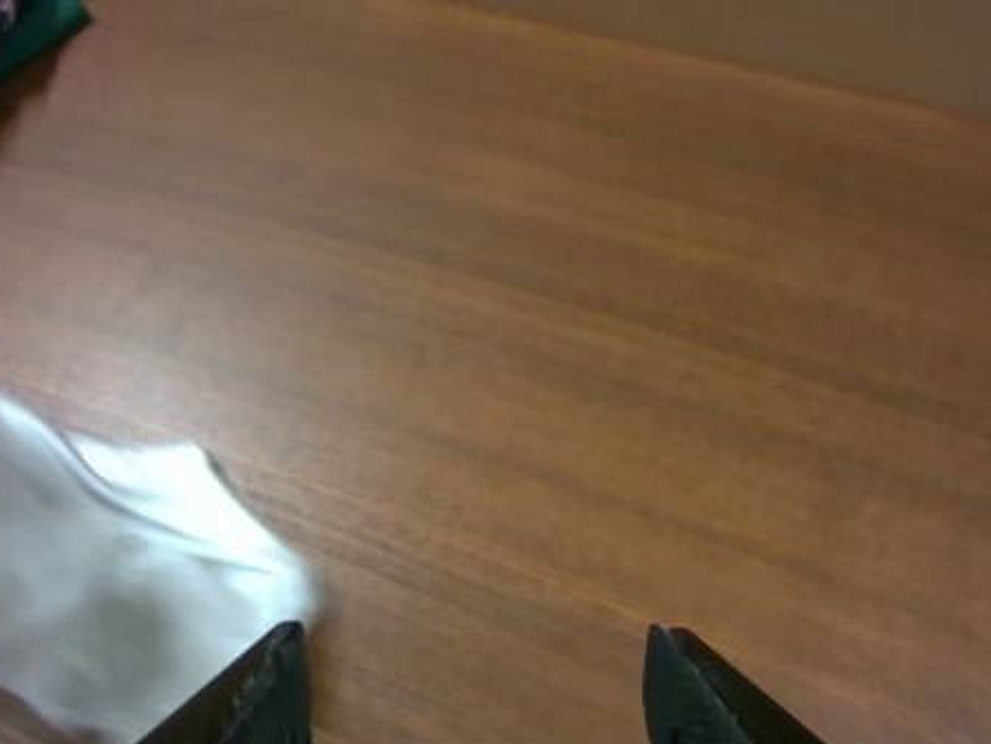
hmm, the cloth @ <62, 550>... left of my hand or right?
Answer:
Left
Going 15 cm along the direction the fingers point: short of the cloth @ <62, 550> still? True or false?
Answer:
True
